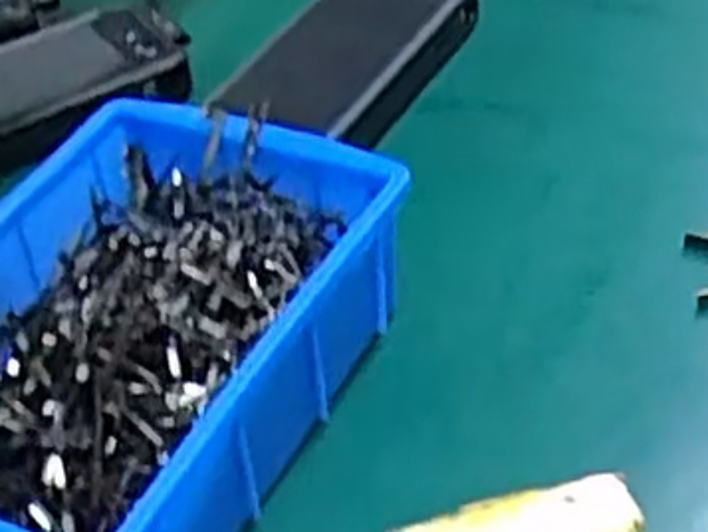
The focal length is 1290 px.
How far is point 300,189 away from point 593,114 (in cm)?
18.3

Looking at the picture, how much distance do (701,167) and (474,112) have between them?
107 mm

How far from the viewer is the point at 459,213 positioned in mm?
542

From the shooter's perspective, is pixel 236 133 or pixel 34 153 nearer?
pixel 236 133

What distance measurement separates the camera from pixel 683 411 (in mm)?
456

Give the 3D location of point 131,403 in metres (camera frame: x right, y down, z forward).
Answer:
(-0.071, 0.044, 0.415)

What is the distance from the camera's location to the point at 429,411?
0.46 m

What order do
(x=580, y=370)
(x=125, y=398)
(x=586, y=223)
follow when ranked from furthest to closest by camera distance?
(x=586, y=223) > (x=580, y=370) > (x=125, y=398)

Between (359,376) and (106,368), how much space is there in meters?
0.10

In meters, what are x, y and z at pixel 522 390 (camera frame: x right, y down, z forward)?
(0.061, 0.045, 0.468)

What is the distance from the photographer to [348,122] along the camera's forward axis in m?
0.61

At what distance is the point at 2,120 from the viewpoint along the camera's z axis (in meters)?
0.61

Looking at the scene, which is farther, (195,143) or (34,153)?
(34,153)

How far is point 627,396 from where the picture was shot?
1.524ft

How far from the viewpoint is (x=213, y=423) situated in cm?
38.7

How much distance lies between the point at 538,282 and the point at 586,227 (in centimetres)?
4.1

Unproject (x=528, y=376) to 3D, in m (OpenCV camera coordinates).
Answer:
(0.064, 0.040, 0.474)

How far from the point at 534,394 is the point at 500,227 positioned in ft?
0.31

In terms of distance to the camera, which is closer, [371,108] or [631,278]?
[631,278]

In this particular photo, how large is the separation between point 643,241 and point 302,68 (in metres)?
0.20

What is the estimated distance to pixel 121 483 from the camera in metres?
0.41

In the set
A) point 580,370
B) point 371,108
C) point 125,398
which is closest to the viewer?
point 125,398

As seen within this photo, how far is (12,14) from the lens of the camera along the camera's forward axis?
0.69m
